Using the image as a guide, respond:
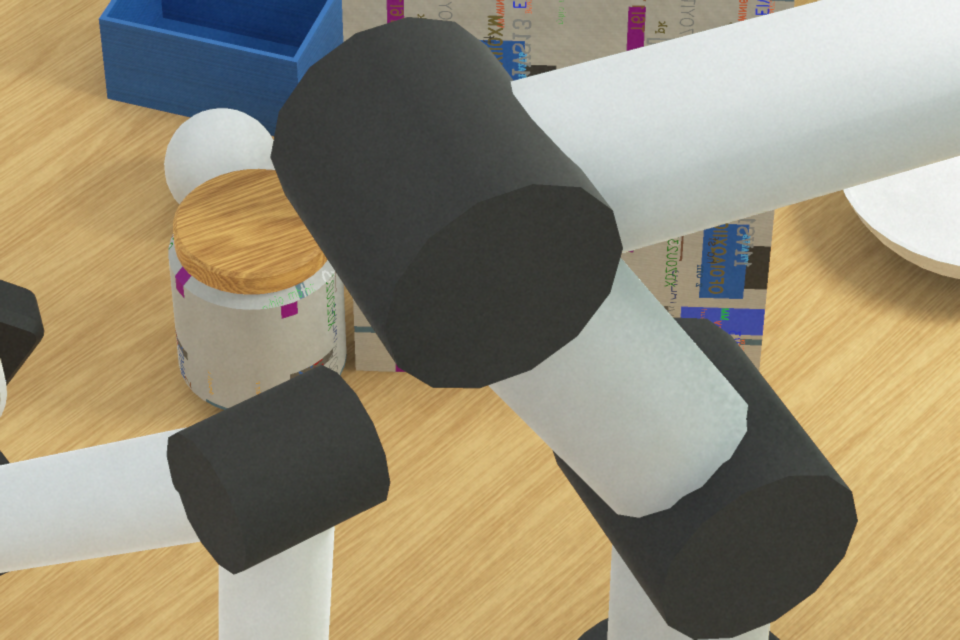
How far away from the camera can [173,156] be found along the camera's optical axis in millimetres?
1637

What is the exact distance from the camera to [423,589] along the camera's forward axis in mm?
1482

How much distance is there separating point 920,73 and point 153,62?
0.674 metres

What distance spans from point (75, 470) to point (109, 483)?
2.6cm

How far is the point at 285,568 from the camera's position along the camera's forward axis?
1.055 meters

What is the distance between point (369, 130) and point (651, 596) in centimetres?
28.0

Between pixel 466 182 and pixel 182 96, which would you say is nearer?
pixel 466 182

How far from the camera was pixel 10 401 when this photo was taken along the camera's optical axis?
1.572m

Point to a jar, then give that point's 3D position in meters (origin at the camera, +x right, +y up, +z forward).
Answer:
[250,290], at (-0.113, 0.015, 1.500)

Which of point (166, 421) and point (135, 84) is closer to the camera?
point (166, 421)

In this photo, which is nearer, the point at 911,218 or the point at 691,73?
the point at 691,73

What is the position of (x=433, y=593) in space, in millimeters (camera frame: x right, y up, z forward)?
(-23, -133, 1480)

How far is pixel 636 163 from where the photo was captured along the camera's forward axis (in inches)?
43.07

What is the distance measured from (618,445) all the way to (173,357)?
461mm

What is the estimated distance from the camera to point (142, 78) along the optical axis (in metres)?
1.723

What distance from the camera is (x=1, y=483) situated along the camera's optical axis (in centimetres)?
114.3

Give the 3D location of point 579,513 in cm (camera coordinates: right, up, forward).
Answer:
(5.0, -9.7, 151.8)

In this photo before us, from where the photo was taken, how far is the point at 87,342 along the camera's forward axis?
160.3cm
